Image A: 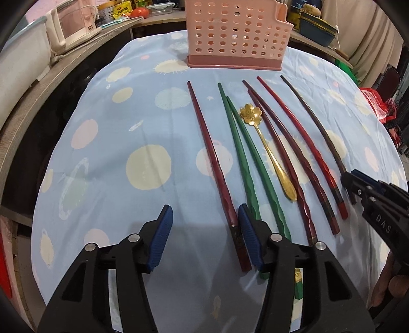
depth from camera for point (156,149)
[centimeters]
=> 15.2 centimetres
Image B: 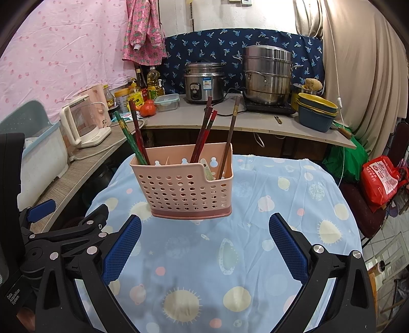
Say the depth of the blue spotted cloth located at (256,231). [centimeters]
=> 29.9 centimetres
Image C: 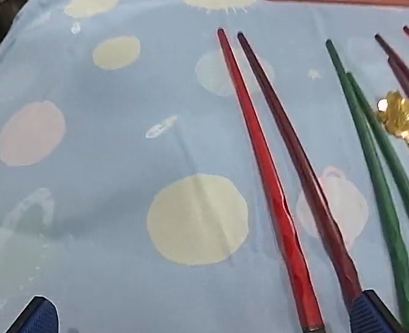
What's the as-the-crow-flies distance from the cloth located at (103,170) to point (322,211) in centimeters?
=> 11.0 centimetres
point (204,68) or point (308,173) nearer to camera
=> point (308,173)
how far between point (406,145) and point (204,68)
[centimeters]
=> 12.9 centimetres
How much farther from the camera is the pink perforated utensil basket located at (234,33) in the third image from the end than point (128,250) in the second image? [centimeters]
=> 9.7 centimetres
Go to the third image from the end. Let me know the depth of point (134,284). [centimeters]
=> 4.5 centimetres
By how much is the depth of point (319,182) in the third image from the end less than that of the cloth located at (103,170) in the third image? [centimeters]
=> 5.1 centimetres
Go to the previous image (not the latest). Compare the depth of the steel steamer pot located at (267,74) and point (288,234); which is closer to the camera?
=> point (288,234)
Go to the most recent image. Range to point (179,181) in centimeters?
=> 18.2 centimetres
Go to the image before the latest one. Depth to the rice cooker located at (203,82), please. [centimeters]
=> 80.4 centimetres
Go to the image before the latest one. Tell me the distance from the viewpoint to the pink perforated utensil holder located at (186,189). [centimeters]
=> 28.6 centimetres
